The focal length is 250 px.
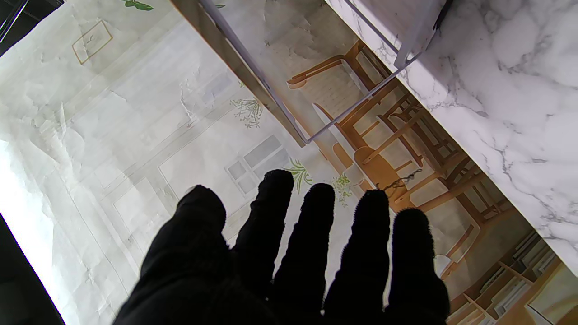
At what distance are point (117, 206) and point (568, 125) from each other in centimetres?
83.8

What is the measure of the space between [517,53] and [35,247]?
3.749 ft

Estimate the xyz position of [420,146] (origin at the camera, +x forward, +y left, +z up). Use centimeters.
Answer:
(56.8, -31.5, 6.0)

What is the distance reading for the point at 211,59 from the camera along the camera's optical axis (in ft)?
2.189

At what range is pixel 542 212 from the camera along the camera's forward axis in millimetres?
293

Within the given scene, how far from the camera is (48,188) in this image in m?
0.723

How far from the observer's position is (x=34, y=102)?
0.765 meters

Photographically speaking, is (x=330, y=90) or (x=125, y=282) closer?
(x=330, y=90)

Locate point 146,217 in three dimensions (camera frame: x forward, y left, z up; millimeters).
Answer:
(646, 360, -118)

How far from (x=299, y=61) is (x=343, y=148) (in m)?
0.253

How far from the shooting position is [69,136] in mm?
718

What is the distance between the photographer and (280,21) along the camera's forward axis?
65.5cm

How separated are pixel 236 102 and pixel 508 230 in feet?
2.353

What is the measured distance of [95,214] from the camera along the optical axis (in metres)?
0.680

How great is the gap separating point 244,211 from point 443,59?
48.3 cm

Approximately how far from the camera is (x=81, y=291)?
69.6 centimetres

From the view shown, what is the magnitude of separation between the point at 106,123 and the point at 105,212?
25.3 centimetres

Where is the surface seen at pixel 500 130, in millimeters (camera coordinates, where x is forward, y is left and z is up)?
(267, -237, 46)

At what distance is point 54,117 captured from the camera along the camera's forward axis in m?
0.740

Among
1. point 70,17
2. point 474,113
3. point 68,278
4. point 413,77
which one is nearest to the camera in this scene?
point 474,113

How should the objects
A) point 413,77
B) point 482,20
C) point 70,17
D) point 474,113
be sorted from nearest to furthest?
point 482,20 < point 474,113 < point 413,77 < point 70,17

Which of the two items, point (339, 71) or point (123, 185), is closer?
point (339, 71)

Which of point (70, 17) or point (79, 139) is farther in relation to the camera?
point (70, 17)
